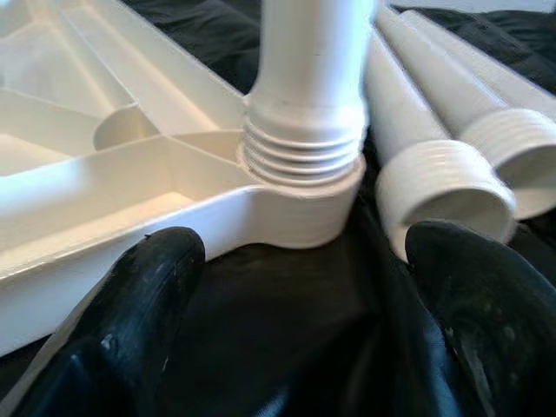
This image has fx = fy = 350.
<question>What's the depth of pixel (413, 241) in this frame?</question>
<answer>9.6 cm</answer>
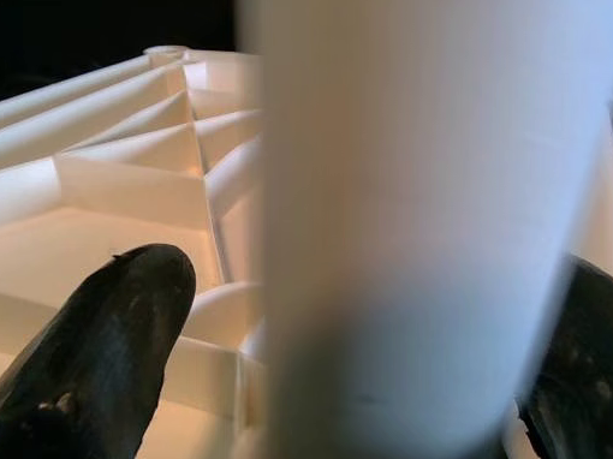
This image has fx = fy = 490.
<question>What's the depth of pixel (435, 274) in this frame?</question>
<answer>5.9 cm</answer>
